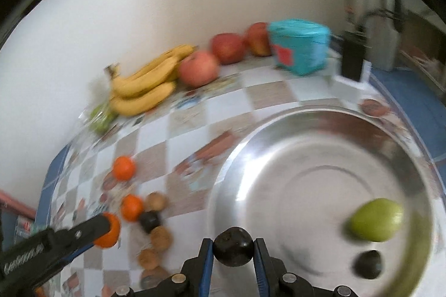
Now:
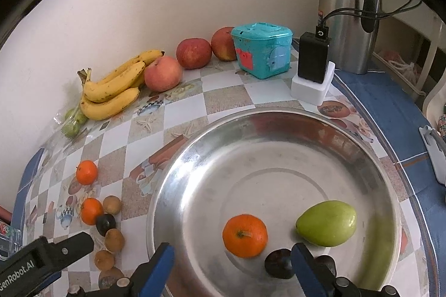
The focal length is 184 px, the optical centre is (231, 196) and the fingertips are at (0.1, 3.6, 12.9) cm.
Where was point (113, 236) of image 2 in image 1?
[160, 235]
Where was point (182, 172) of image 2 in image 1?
[238, 169]
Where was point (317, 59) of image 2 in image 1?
[356, 58]
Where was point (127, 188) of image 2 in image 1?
[172, 184]
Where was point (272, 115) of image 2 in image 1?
[320, 113]
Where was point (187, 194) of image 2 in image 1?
[243, 190]
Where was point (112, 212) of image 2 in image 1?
[157, 209]
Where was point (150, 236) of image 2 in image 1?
[209, 233]
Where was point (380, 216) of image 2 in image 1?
[419, 213]
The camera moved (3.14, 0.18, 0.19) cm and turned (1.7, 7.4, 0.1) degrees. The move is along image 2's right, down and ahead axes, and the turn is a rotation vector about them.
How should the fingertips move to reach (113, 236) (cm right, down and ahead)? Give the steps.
Same point in image 1: (160, 235)
Lens distortion: too large to triangulate
Depth ≈ 16.6 cm
Right of the camera ≈ -12.7 cm
Down from the camera ≈ 4.3 cm
Offset = (right, down, depth) − fingertips = (-12.7, 4.3, 16.6) − (0.1, 3.6, 12.9) = (-12.8, 0.7, 3.7) cm
Would the fingertips close on that exact spot? no
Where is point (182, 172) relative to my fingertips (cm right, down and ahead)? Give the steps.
Same point in image 1: (238, 169)
Lens distortion: small
Without the rotation = (238, 169) rotated by (-1.7, -7.4, -0.1) degrees = (214, 174)
Disparity in x = 214 − 182 = 32 px
Pixels from centre = 214 − 231 = -17 px
Depth = (focal length × move right − pixels from centre × move ahead) ÷ disparity = (184 × 3.14 − (-17) × 0.19) ÷ 32 = (577.76 − (-3.23)) ÷ 32 = 580.99 ÷ 32 = 18.2 cm
Right of the camera = (x − centre x) × depth ÷ focal length = (182 − 231) × 18.2 ÷ 184 = -4.8 cm
Down from the camera = (y − centre y) × depth ÷ focal length = (172 − 196) × 18.2 ÷ 184 = -2.4 cm
Offset = (right, down, depth) − fingertips = (-4.8, -2.4, 18.2) − (0.1, 3.6, 12.9) = (-4.9, -6.0, 5.3) cm
Would the fingertips close on that exact spot? no
